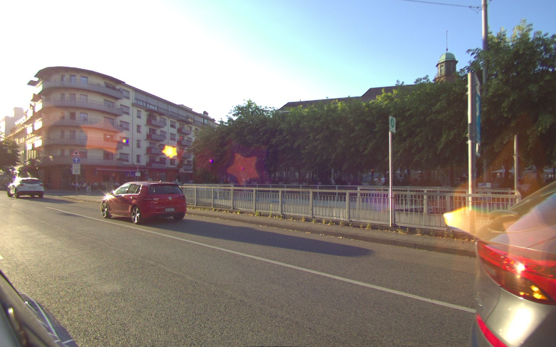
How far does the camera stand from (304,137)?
923 inches

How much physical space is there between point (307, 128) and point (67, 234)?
18.1 m

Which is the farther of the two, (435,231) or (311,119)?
(311,119)

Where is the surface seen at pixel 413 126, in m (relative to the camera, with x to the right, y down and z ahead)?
(8.33, -2.69, 17.21)

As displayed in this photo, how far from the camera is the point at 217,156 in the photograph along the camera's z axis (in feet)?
91.1

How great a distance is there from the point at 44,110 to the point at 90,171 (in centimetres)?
1140

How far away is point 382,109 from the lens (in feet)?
65.6

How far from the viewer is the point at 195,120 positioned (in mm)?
74653

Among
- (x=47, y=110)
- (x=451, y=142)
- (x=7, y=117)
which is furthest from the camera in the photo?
(x=7, y=117)

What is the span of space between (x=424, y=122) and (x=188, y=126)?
62652 mm

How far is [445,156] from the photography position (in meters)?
16.4

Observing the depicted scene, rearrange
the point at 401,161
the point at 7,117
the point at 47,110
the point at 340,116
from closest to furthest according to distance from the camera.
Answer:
the point at 401,161
the point at 340,116
the point at 47,110
the point at 7,117

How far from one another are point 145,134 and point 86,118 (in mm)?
12370

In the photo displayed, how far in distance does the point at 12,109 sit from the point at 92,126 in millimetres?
56418

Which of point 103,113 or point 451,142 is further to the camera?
point 103,113

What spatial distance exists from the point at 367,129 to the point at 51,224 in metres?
17.9

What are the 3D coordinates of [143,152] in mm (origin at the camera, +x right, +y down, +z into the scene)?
(-25434, -3815, 56609)

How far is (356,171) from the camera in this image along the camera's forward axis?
70.3 feet

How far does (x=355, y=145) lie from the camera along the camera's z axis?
20831 millimetres

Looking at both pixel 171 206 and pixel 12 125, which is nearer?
pixel 171 206

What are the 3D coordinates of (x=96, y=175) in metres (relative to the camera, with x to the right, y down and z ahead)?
(-28.40, 0.52, 46.32)

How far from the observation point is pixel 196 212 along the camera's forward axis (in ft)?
33.3

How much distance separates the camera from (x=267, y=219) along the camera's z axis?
34.1 feet
